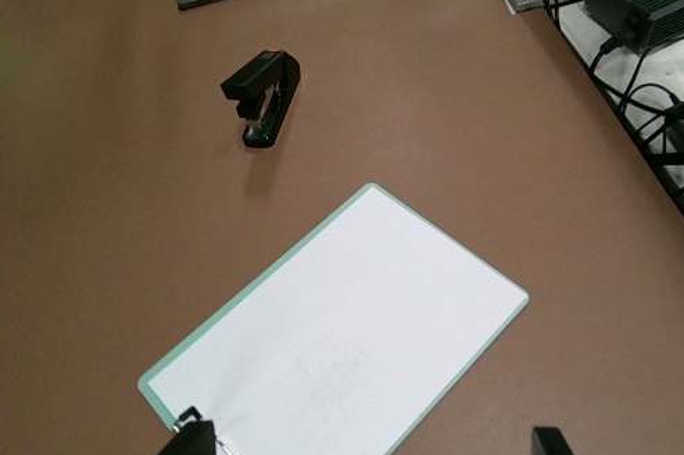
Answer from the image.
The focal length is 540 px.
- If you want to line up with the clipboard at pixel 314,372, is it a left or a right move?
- Left, I think.
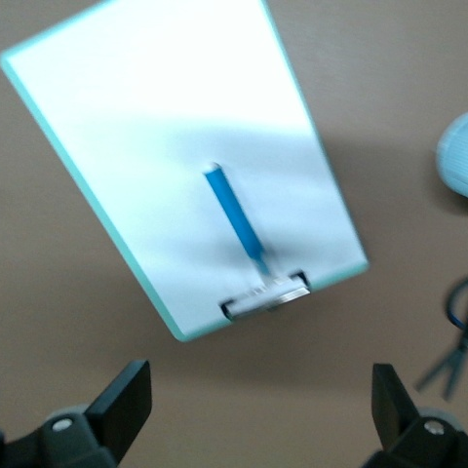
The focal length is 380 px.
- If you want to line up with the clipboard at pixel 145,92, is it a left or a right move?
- Left, I think.
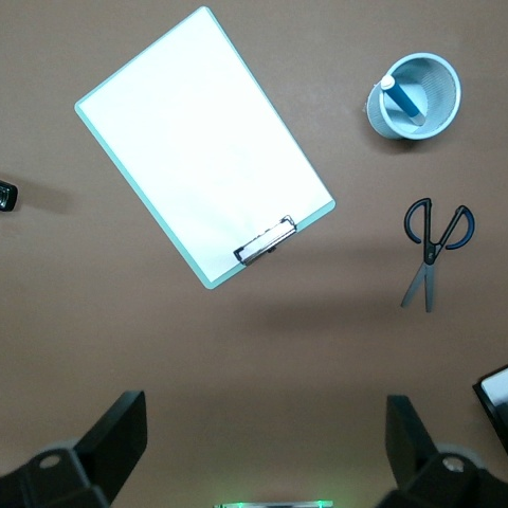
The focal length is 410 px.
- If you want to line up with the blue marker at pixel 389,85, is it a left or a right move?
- Right, I think.
